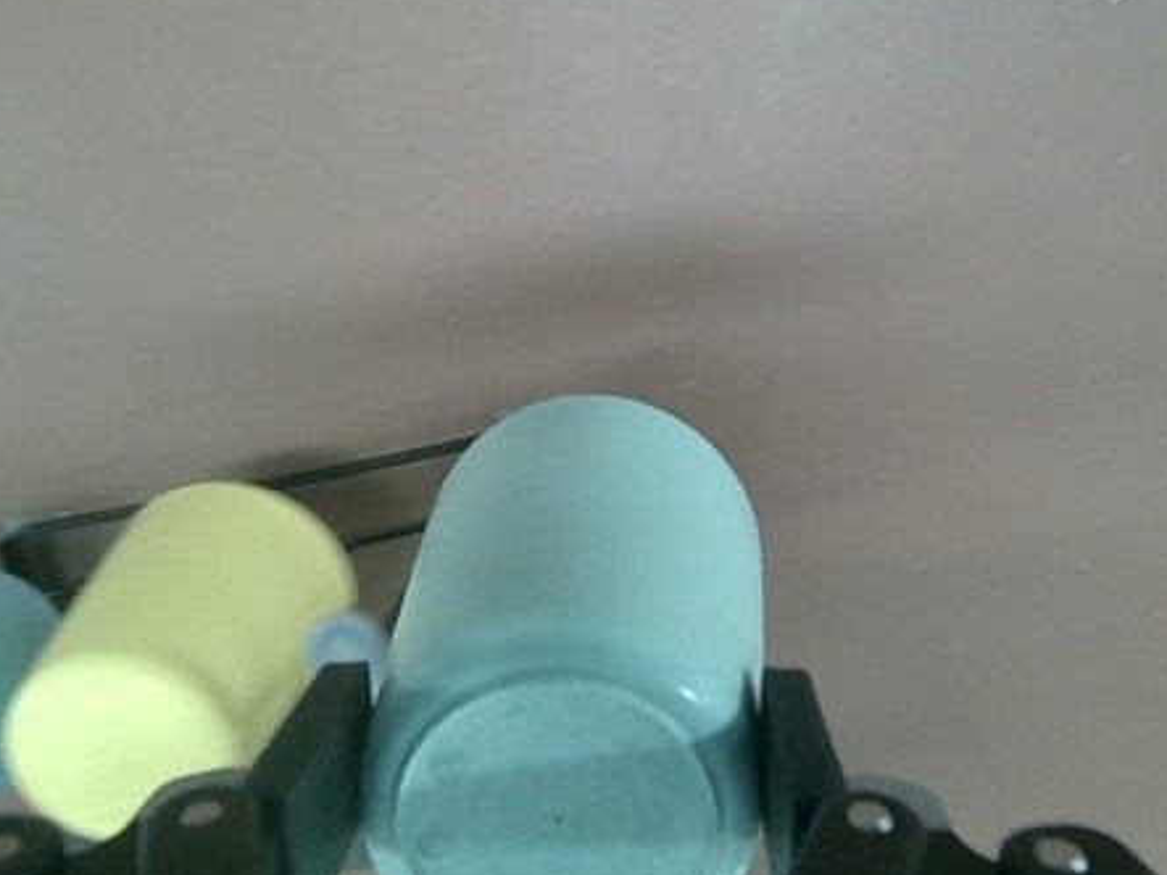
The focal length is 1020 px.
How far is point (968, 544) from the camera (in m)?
0.403
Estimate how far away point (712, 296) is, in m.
0.385
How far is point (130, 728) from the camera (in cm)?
24.6
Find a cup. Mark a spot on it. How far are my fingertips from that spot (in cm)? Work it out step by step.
Where the fingertips would meet: pixel (571, 718), depth ≈ 16.4 cm
Cup: pixel (583, 610), depth ≈ 14.0 cm
Ahead = object depth - fingertip depth = 14.0 - 16.4 = -2.4 cm
Right of the fingertips ≈ 0.3 cm
Down from the fingertips ≈ -2.4 cm
Straight-line distance = √(ahead² + right² + down²) = √((-2.4)² + 0.3² + (-2.4)²) = 3.4 cm
